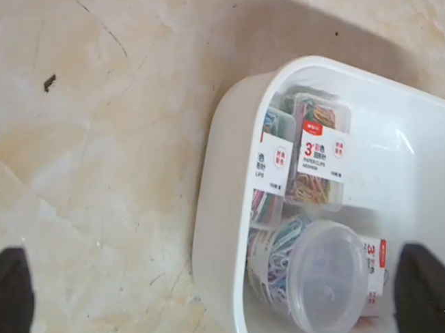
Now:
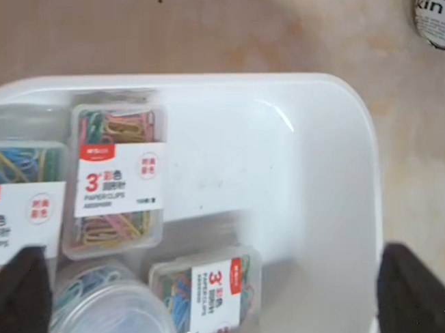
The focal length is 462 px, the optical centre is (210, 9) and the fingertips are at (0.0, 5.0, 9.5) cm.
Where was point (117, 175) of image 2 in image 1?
[322, 148]
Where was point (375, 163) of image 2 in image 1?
out of view
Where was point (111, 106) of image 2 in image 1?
[318, 97]
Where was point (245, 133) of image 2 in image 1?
[382, 148]
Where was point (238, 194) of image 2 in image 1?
[373, 197]
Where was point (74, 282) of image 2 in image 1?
[293, 220]
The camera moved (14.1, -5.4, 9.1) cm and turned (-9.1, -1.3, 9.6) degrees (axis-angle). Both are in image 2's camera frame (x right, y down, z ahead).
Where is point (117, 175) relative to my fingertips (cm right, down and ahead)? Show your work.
In image 1: (322, 148)
Lens distortion: small
Without the rotation = (322, 148) rotated by (9.1, 1.3, -9.6) degrees = (345, 51)
Shift in x = 345 - 117 = 228 px
Pixels from centre = 345 - 210 = 135 px
Depth = (focal length * move right - pixels from centre * move ahead) / shift = (462 * 14.1 - 135 * 9.1) / 228 = (6514.2 - 1228.5) / 228 = 5285.7 / 228 = 23.2 cm
Right of the camera: about -4.6 cm
Down from the camera: about 7.8 cm
From the fingertips = (right, down, depth) - fingertips = (-4.6, 7.8, 23.2) - (0.0, 5.0, 9.5) = (-4.6, 2.8, 13.7) cm
Would the fingertips close on that exact spot? no
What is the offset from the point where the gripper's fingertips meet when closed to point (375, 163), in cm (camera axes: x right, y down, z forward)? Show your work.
In image 1: out of view, so can't triangulate
Depth by eye: about 27.4 cm
Right of the camera: about 9.8 cm
Down from the camera: about 8.5 cm
From the fingertips = (right, down, depth) - fingertips = (9.8, 8.5, 27.4) - (0.0, 5.0, 9.5) = (9.8, 3.5, 17.9) cm
Would the fingertips close on that exact spot? no
